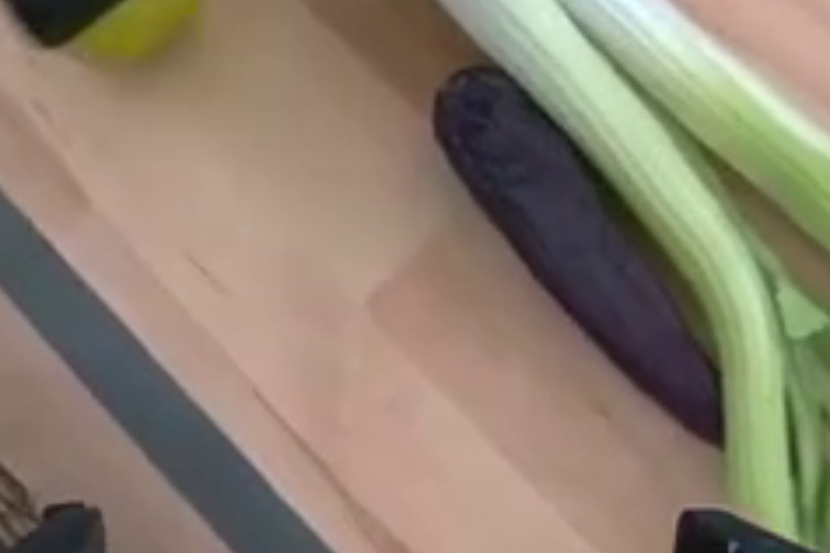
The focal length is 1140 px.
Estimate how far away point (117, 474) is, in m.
0.413
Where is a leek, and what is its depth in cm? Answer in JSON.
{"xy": [677, 120], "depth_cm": 36.4}
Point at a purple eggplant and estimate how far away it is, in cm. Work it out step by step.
Pixel: (506, 145)
Edges: (548, 288), (625, 228)
Size in pixels = sqrt((625 - 548)**2 + (288 - 228)**2) = 98 px
Physical size ~ 3.0 cm
Distance = focal length * physical size / size in pixels = 1140 * 3.0 / 98 = 34.9 cm
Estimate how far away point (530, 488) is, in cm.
37.5
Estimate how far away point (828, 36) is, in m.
0.380
